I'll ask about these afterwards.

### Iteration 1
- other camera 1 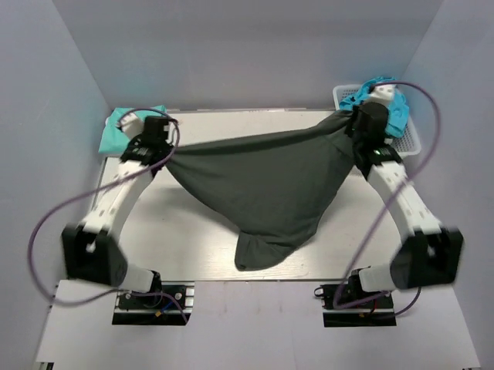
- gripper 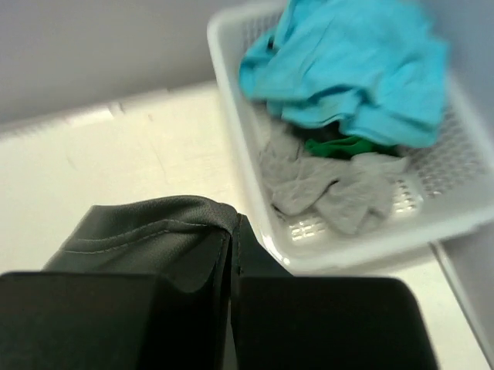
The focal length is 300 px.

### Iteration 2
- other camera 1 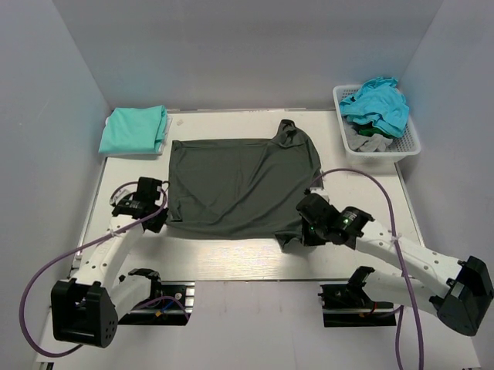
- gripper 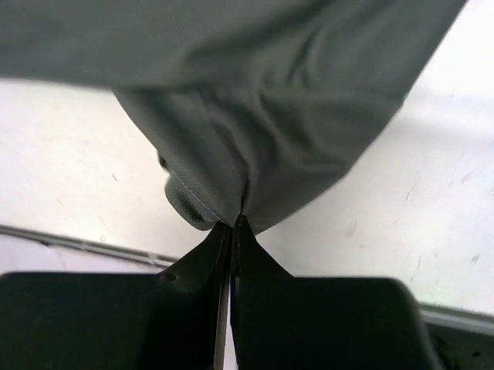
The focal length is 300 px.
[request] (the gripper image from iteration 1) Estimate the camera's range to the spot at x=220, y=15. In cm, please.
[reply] around 39.9 centimeters
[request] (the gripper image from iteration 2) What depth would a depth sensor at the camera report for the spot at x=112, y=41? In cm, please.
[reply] around 18.8 centimeters
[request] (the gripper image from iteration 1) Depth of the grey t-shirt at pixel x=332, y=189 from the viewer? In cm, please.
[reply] around 34.6 centimeters
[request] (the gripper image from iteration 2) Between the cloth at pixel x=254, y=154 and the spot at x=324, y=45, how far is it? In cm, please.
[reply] around 7.6 centimeters
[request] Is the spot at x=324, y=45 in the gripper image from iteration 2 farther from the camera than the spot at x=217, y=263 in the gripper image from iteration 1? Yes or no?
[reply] yes
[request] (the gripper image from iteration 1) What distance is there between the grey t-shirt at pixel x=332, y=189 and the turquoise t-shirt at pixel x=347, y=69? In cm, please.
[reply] around 13.4 centimeters
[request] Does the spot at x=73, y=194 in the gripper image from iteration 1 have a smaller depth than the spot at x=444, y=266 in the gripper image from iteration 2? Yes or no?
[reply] no
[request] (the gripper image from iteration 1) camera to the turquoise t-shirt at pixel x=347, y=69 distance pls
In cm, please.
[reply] around 33.2 centimeters
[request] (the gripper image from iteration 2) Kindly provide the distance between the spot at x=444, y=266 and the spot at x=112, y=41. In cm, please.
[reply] around 27.9 centimeters
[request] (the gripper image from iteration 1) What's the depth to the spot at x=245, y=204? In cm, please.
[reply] around 41.3 centimeters
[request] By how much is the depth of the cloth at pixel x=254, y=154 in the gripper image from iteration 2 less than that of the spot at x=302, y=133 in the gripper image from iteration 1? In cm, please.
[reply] 20.2 centimeters
